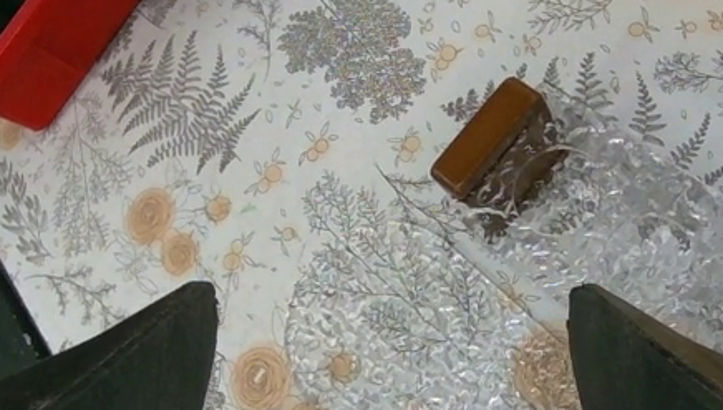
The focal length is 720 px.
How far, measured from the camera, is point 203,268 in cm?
46.6

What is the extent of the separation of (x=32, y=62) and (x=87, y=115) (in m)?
0.055

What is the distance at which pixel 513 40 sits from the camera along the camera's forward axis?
0.419 meters

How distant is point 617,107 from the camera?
38.0 centimetres

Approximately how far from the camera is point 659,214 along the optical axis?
35.5 cm

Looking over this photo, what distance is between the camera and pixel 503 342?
36.9cm

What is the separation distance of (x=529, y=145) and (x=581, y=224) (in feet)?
0.218

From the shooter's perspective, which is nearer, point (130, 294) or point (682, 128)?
point (682, 128)

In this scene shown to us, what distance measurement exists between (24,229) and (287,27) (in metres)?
0.252

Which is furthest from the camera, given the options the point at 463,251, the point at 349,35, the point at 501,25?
the point at 349,35

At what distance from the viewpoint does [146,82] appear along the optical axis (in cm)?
54.0

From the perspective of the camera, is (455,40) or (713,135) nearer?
(713,135)

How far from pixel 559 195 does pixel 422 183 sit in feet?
0.266

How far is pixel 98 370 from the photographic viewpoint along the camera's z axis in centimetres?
9.6

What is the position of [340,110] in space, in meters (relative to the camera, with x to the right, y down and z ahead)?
(-0.013, -0.060, 0.458)

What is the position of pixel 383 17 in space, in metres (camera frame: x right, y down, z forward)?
(0.015, -0.121, 0.465)

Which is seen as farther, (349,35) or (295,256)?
(349,35)

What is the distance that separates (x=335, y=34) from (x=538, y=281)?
0.216 meters

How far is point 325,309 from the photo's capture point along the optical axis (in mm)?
419

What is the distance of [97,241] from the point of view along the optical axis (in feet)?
1.683

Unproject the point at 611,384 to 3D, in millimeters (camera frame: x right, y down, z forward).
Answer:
(42, 30, 118)

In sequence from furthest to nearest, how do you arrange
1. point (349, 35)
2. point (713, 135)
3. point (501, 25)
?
point (349, 35)
point (501, 25)
point (713, 135)

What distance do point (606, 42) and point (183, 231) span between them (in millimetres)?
290
